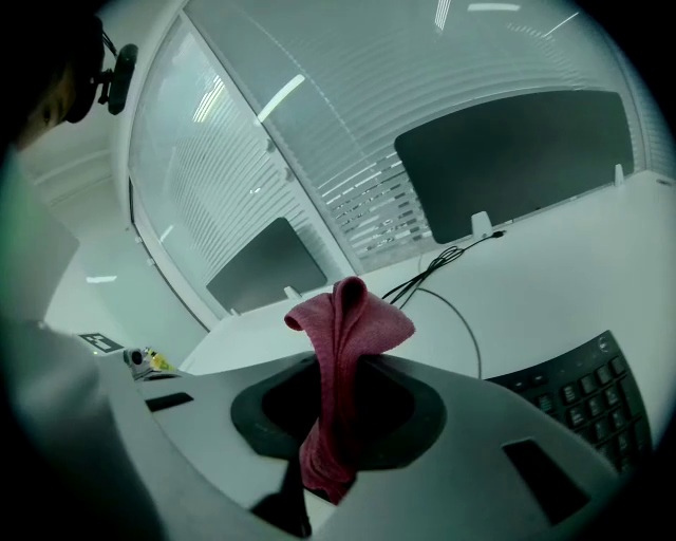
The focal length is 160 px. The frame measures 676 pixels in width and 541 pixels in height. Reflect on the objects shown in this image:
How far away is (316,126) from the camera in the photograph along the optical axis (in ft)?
0.972

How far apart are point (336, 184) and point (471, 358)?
0.413 metres

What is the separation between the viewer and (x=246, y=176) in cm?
42.0

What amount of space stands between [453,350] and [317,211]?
392 millimetres

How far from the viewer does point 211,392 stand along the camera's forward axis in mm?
42

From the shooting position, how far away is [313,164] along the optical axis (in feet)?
1.147

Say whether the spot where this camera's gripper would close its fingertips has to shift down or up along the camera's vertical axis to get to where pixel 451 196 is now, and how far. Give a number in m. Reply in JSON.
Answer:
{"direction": "up", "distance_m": 0.201}

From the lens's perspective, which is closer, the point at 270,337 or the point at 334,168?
the point at 334,168

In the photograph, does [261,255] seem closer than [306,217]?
No

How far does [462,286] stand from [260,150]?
58.2 cm

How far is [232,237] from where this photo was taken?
1.874ft

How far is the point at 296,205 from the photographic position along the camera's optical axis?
42.8cm

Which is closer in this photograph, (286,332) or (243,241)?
(286,332)

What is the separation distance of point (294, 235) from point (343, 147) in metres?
0.251

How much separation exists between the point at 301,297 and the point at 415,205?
44.6cm

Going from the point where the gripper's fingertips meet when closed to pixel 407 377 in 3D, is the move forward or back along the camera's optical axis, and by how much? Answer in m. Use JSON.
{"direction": "back", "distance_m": 0.042}

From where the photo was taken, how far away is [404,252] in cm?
38.5

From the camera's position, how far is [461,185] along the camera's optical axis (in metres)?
0.242

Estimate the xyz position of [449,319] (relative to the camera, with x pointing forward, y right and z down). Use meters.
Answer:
(0.191, 0.151, 0.067)

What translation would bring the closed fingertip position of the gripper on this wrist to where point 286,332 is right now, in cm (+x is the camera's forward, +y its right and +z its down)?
(29.6, -13.7, 11.1)

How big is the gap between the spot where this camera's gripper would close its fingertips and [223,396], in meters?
0.075

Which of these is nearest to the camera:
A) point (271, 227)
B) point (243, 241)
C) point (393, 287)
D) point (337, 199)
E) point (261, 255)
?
point (393, 287)

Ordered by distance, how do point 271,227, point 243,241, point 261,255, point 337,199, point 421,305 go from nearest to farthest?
point 421,305 → point 337,199 → point 271,227 → point 261,255 → point 243,241

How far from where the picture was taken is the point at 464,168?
0.223 metres

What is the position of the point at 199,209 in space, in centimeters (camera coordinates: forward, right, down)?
(55.2, -63.3, -27.8)

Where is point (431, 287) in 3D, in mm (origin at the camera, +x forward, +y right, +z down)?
(259, 161, 29)

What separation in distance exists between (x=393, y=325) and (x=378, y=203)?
32.3cm
